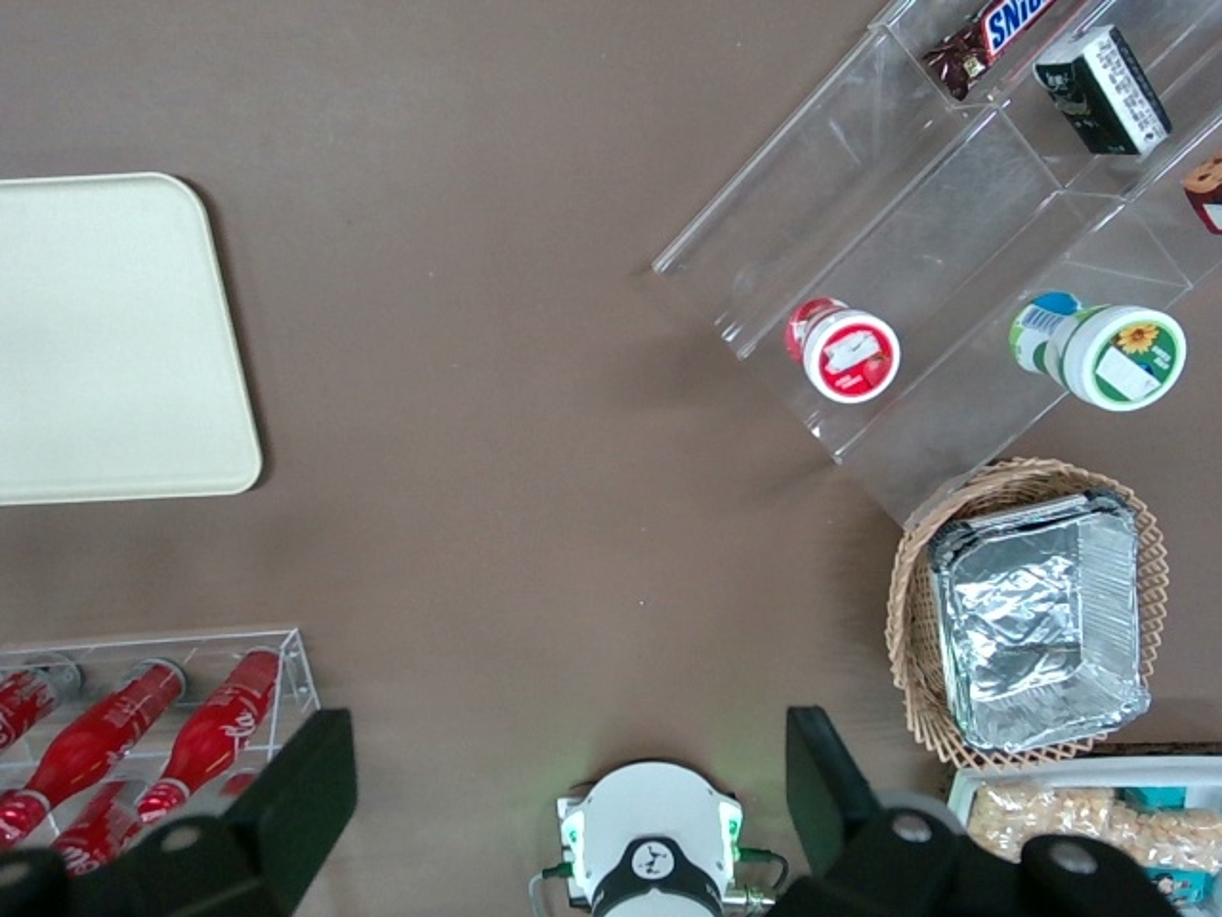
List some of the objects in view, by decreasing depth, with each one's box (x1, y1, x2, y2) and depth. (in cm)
1. wicker basket: [886, 458, 1169, 768]; 66.2 cm
2. aluminum foil package: [930, 489, 1149, 753]; 60.8 cm
3. clear acrylic display rack: [653, 0, 1222, 523]; 56.9 cm
4. clear plastic bin: [655, 31, 970, 355]; 55.5 cm
5. white red-labeled jar: [785, 298, 901, 403]; 43.1 cm

